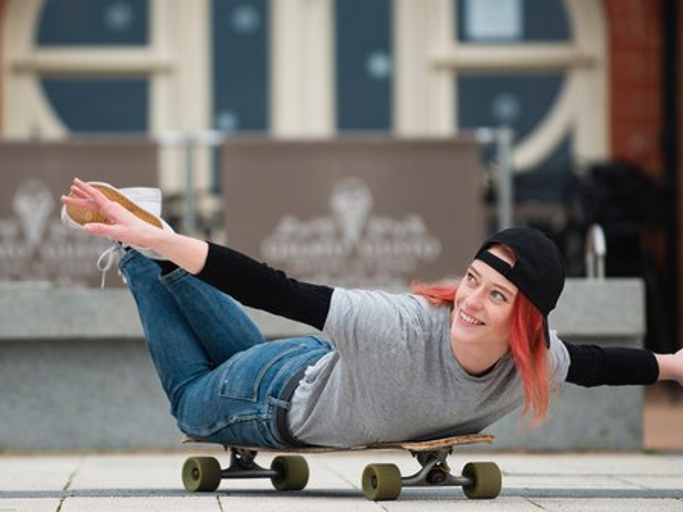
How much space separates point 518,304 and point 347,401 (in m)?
0.64

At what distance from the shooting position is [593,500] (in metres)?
9.07

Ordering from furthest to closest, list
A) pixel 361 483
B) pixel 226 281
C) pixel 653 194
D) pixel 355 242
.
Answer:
1. pixel 653 194
2. pixel 355 242
3. pixel 361 483
4. pixel 226 281

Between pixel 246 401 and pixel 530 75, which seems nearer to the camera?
pixel 246 401

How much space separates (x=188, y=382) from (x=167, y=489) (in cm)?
47

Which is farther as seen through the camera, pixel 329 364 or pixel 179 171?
pixel 179 171

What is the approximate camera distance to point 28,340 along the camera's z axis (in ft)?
45.1

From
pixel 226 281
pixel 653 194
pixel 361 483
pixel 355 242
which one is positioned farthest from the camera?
pixel 653 194

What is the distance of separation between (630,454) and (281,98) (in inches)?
427

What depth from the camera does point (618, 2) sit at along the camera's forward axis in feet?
77.7

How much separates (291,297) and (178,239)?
0.35 metres

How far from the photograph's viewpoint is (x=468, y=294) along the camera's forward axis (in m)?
8.44

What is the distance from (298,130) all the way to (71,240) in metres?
8.35

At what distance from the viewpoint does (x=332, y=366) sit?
29.0 feet

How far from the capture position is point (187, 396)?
9.40 m

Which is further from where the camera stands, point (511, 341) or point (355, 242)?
point (355, 242)

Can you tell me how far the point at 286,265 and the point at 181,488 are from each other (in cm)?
622

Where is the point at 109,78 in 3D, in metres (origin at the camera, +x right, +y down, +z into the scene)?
(-1.87, -1.43, 24.01)

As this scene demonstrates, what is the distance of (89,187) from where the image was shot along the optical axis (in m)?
8.34

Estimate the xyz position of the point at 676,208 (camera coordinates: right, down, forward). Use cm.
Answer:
(253, -36, 2255)

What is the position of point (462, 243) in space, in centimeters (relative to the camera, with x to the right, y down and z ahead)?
(65, -7, 1605)

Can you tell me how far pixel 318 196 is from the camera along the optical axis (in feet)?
53.2

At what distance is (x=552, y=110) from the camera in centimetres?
2417
